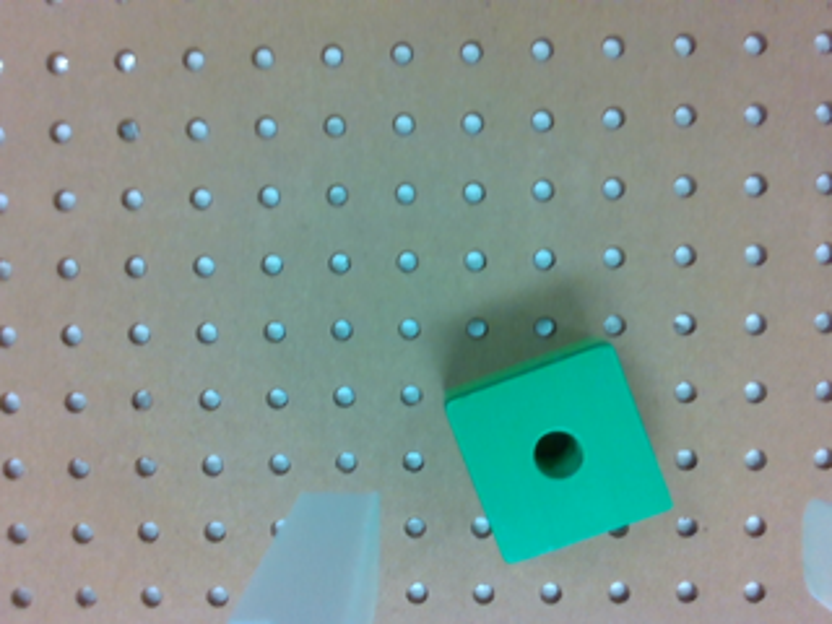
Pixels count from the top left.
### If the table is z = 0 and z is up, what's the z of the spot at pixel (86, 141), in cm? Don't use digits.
Zero centimetres

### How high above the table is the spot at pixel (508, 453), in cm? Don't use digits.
Three centimetres

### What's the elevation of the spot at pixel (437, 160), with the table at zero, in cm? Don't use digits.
Zero centimetres

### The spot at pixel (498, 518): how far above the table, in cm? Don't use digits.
Three centimetres

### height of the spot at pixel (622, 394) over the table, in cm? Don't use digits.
Three centimetres

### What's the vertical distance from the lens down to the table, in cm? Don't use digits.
Twenty-nine centimetres

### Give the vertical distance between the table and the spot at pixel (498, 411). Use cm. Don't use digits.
Three centimetres

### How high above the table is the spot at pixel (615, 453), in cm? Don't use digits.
Three centimetres

